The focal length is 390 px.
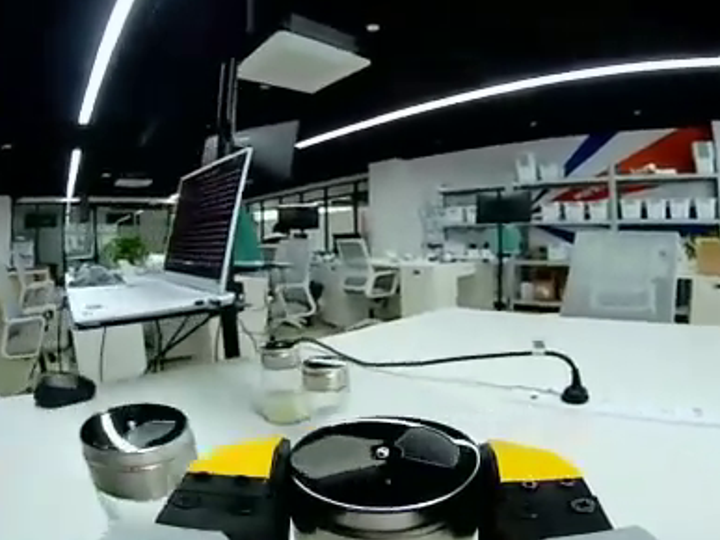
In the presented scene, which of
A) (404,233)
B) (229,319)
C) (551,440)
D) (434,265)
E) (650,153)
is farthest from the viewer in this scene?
(404,233)

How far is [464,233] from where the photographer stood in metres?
5.130

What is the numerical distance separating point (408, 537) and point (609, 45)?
4057 millimetres

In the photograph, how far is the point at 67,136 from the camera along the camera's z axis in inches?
146.83

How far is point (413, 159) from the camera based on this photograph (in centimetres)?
562.8

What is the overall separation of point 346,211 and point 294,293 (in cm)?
315.8

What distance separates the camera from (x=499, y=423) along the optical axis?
38.9cm

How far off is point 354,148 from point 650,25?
4328mm

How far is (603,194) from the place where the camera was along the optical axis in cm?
428.3

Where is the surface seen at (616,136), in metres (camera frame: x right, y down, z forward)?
(3.378, -1.772, 4.150)

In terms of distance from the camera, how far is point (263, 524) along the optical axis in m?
0.067

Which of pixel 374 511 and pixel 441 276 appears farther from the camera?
pixel 441 276

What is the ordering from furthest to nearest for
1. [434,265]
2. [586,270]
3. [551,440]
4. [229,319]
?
[434,265]
[586,270]
[229,319]
[551,440]

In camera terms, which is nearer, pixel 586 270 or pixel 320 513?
pixel 320 513

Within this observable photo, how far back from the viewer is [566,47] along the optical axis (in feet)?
9.406

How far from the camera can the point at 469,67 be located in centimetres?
355.7

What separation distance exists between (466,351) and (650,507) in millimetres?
505

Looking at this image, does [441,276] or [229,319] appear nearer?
[229,319]

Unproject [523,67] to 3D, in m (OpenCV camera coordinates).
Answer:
(1.668, -2.104, 3.407)

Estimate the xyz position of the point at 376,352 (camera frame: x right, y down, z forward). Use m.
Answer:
(0.030, 0.154, 0.715)

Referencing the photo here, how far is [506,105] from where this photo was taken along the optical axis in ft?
14.785

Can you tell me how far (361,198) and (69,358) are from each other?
15.006 ft

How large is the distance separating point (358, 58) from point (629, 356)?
318.4 cm
